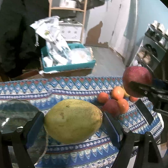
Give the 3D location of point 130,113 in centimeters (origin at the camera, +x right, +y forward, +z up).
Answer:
(23.3, 36.2, -13.8)

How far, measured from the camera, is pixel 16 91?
28.7 centimetres

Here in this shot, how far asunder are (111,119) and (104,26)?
72.17 inches

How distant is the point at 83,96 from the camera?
1.175ft

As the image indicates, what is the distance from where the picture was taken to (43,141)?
183 mm

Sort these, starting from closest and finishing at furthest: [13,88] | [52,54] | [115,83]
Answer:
[13,88] < [115,83] < [52,54]

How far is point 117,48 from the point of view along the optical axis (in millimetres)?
1667

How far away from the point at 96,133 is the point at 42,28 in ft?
1.879

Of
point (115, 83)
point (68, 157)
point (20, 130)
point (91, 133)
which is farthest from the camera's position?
point (115, 83)

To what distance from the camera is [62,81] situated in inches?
14.09

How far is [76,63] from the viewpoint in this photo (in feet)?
1.713

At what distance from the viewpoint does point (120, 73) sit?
1.244 m

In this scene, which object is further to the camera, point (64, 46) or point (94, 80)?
point (64, 46)

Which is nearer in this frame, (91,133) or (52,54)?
(91,133)

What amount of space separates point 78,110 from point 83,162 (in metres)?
0.220

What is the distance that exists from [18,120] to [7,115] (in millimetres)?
65

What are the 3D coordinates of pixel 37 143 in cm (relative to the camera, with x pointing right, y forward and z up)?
(-13.0, 17.9, -17.4)

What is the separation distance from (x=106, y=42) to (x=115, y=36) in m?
0.257

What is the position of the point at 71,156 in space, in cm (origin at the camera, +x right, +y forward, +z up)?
(-2.9, 18.1, -20.6)

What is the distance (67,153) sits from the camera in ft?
0.602

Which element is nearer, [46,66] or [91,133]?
[91,133]

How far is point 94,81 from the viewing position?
0.413 meters

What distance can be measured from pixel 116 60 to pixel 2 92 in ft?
5.501
